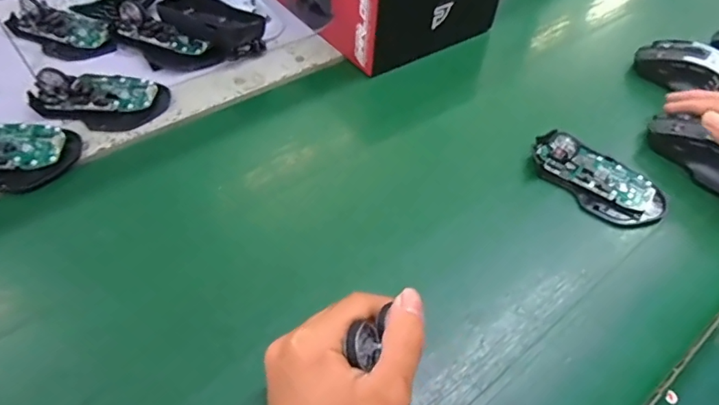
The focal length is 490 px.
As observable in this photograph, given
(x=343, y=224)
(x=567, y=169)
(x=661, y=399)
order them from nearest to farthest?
(x=661, y=399) → (x=567, y=169) → (x=343, y=224)

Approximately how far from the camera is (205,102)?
0.462m

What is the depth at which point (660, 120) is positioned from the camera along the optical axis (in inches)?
18.40

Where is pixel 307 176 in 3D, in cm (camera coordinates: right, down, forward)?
(-5.3, -2.7, 49.5)

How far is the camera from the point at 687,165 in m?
0.449

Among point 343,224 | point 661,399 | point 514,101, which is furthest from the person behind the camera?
point 514,101

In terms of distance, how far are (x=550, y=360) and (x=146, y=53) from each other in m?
0.459

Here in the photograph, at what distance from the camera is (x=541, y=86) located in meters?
0.642

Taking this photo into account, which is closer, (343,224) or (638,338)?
(638,338)

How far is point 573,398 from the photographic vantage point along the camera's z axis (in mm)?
317

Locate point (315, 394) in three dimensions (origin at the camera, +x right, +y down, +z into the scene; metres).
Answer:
(-0.021, 0.091, 0.233)

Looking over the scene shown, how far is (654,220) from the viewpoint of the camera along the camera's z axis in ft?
1.336

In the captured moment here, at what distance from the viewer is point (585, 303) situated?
13.76 inches

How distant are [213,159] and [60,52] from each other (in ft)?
0.658

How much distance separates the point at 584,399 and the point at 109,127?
43.1 cm

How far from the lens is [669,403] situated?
312 mm

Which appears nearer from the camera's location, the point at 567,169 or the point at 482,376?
the point at 482,376

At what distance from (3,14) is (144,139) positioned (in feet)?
0.818

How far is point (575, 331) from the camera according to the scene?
0.337 meters

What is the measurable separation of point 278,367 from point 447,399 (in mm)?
117

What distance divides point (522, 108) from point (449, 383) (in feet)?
1.299

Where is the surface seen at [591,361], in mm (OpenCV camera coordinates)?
(155, 107, 330)
